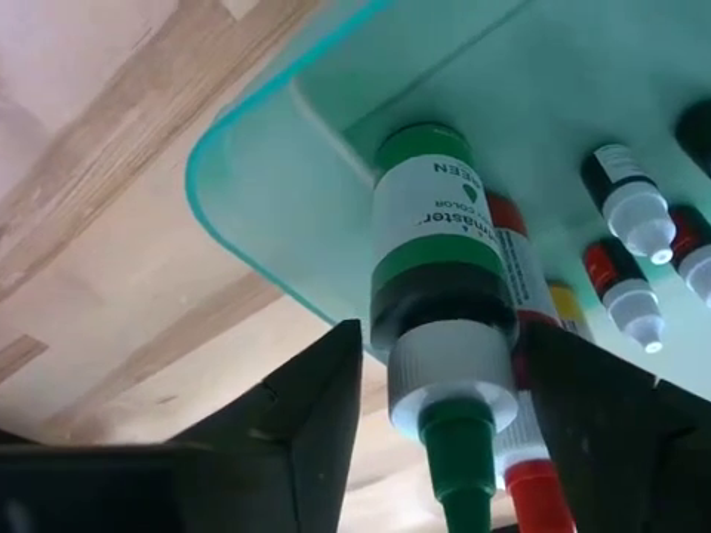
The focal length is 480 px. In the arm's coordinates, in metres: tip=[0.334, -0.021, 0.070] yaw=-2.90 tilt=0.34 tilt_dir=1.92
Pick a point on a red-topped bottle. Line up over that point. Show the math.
Red-topped bottle: pixel (529, 459)
Going straight down, the gripper lands at: (454, 345)
Error right in the picture ≈ 0.018 m
Error up in the picture ≈ -0.025 m
Picture right, in the arm's axes = (cos(yaw), sin(yaw)) = (cos(-2.90), sin(-2.90)) = (-0.971, -0.239)
Picture up, in the arm's axes = (-sin(yaw), cos(yaw)) = (0.239, -0.971)
Move = error right × picture right + error up × picture up = 0.018 × (-0.971, -0.239) + (-0.025) × (0.239, -0.971) = (-0.023, 0.020) m
New position = tip + move = (0.334, -0.021) + (-0.023, 0.020) = (0.311, -0.001) m
Distance to move = √((-0.023)² + 0.020²) = 0.030 m
Lined up before the move (within 0.02 m)? 0.030 ≥ 0.02, so no
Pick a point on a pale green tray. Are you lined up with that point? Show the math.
Pale green tray: pixel (255, 141)
Going straight down, the gripper lands at: (454, 345)
Error right in the picture ≈ -0.059 m
Error up in the picture ≈ 0.011 m
Picture right, in the arm's axes = (cos(yaw), sin(yaw)) = (cos(-2.90), sin(-2.90)) = (-0.971, -0.239)
Picture up, in the arm's axes = (-sin(yaw), cos(yaw)) = (0.239, -0.971)
Move = error right × picture right + error up × picture up = -0.059 × (-0.971, -0.239) + 0.011 × (0.239, -0.971) = (0.060, 0.003) m
New position = tip + move = (0.334, -0.021) + (0.060, 0.003) = (0.394, -0.018) m
Distance to move = √(0.060² + 0.003²) = 0.060 m
Lined up (within 0.02 m)? 0.060 ≥ 0.02, so no
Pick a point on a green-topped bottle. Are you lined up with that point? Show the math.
Green-topped bottle: pixel (433, 274)
Going straight down, the gripper lands at: (454, 345)
Error right in the picture ≈ -0.005 m
Error up in the picture ≈ 0.017 m
Picture right, in the arm's axes = (cos(yaw), sin(yaw)) = (cos(-2.90), sin(-2.90)) = (-0.971, -0.239)
Picture up, in the arm's axes = (-sin(yaw), cos(yaw)) = (0.239, -0.971)
Move = error right × picture right + error up × picture up = -0.005 × (-0.971, -0.239) + 0.017 × (0.239, -0.971) = (0.009, -0.015) m
New position = tip + move = (0.334, -0.021) + (0.009, -0.015) = (0.343, -0.036) m
Distance to move = √(0.009² + (-0.015)²) = 0.017 m
Lined up (within 0.02 m)? 0.017 < 0.02, so yes
